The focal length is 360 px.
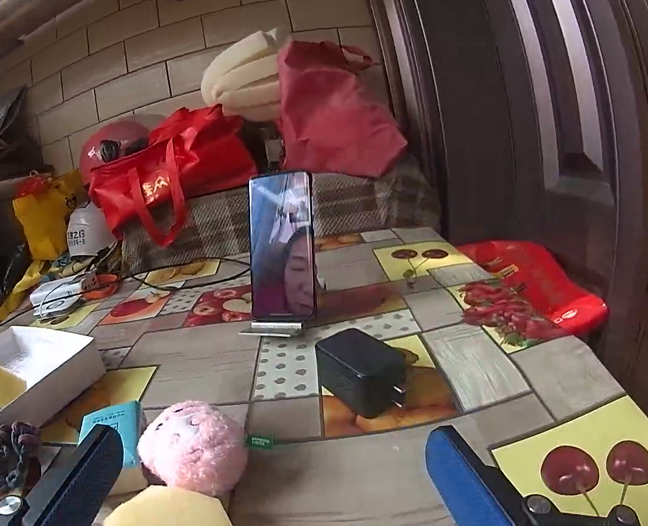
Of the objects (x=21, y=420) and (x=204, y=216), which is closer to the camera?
(x=21, y=420)

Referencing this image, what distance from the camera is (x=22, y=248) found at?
2.724 feet

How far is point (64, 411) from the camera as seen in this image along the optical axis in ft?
0.836

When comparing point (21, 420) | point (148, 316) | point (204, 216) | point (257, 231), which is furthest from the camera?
point (204, 216)

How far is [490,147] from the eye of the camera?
71.9cm

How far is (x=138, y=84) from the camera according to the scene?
0.976 meters

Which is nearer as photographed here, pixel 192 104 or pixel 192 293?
pixel 192 293

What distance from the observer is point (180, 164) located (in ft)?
2.350

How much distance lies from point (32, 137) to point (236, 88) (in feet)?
2.840

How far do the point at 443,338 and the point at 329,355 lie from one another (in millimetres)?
121

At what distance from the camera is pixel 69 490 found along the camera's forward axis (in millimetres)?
57

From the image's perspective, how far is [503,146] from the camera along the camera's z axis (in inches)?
28.23

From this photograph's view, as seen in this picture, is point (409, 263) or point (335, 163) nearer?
point (409, 263)

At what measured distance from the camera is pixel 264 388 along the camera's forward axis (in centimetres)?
27.9

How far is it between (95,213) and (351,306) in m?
0.819

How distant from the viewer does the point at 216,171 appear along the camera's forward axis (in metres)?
0.754

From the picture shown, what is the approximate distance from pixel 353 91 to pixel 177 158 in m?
0.400

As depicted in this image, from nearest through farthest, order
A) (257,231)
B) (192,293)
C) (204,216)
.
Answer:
(257,231) → (192,293) → (204,216)

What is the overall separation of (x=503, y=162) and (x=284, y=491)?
2.587ft

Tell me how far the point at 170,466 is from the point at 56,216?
1012 millimetres

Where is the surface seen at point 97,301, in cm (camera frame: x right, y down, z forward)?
(-41.0, 5.8, 56.8)

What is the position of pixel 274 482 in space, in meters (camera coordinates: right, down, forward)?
(-0.026, 0.128, 0.183)

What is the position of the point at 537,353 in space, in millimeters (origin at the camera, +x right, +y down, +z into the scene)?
(178, 65, 255)
